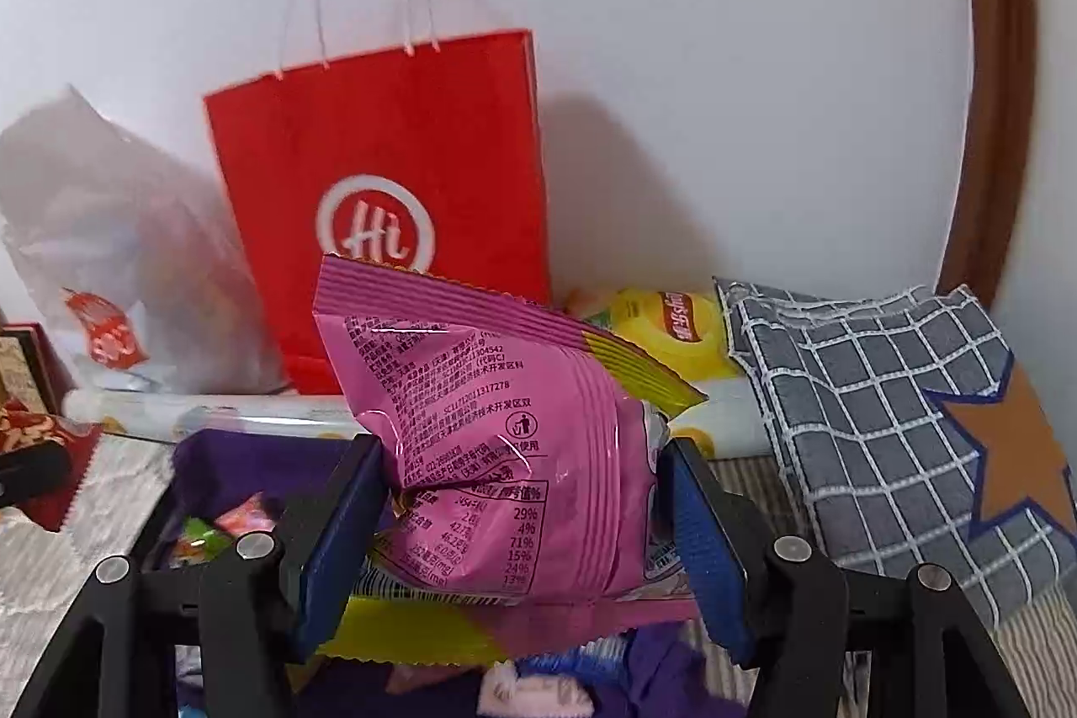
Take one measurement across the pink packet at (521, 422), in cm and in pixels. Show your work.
Real span: about 6.0 cm
Opposite edges: (378, 436), (653, 410)
Apparent span = sqrt((653 - 378)^2 + (436 - 410)^2) = 276 px
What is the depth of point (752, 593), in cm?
6.4
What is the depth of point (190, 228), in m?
0.373
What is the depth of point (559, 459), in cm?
10.1
